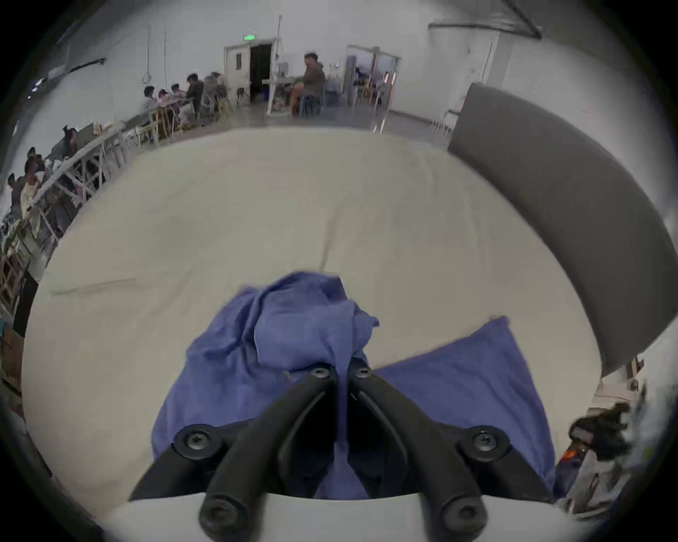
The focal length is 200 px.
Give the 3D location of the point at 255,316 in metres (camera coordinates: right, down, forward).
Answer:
(-0.079, 0.042, 0.176)

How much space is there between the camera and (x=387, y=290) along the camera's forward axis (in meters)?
0.302

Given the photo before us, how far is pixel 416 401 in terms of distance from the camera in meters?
0.170

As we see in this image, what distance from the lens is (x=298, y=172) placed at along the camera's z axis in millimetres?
497

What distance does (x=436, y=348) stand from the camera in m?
0.252

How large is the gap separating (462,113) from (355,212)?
3.710 feet

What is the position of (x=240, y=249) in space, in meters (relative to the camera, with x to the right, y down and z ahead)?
(-0.166, -0.038, 0.312)

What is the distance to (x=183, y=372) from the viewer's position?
0.540ft

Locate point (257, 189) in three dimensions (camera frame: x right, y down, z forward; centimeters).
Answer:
(-19.3, -19.5, 42.5)

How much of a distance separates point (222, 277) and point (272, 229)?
0.126 meters

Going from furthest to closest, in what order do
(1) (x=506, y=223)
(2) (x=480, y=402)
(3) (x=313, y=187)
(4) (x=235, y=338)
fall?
(1) (x=506, y=223) → (3) (x=313, y=187) → (2) (x=480, y=402) → (4) (x=235, y=338)

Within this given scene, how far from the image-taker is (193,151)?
23.01 inches

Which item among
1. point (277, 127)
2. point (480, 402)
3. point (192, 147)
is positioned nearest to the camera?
point (480, 402)

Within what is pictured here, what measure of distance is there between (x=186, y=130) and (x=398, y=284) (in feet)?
15.815

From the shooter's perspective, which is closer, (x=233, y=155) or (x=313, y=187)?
(x=313, y=187)

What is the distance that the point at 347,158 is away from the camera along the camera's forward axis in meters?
0.595

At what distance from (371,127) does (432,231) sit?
3.894 m

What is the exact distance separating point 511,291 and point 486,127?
0.932 meters

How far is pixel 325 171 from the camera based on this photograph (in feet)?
1.688

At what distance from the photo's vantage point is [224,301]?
0.830 ft

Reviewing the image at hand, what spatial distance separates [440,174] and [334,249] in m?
0.611

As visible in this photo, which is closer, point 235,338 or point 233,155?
point 235,338

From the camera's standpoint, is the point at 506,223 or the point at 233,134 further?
the point at 233,134
